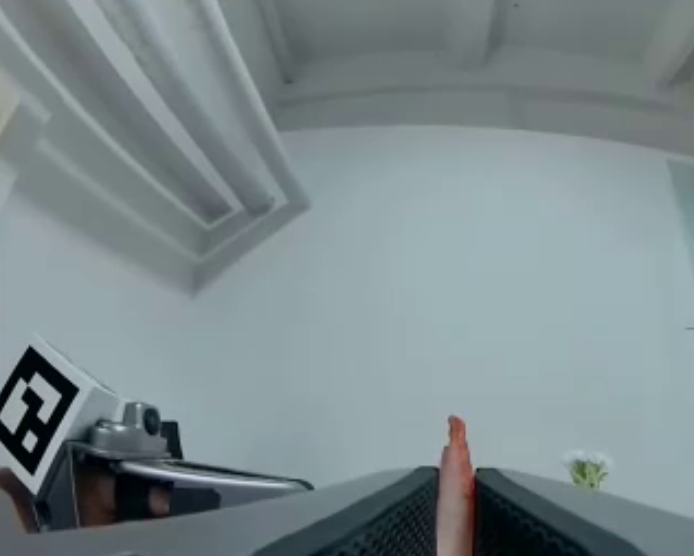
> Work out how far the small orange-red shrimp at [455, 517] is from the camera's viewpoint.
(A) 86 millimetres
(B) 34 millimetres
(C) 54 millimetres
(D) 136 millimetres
(A)
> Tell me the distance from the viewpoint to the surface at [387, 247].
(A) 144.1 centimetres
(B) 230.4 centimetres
(A)
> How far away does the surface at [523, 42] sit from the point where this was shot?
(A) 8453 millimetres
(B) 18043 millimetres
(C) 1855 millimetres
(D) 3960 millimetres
(C)
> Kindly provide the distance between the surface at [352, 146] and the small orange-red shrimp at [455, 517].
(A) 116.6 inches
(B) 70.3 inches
(B)
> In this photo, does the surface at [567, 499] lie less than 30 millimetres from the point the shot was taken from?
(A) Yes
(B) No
(B)
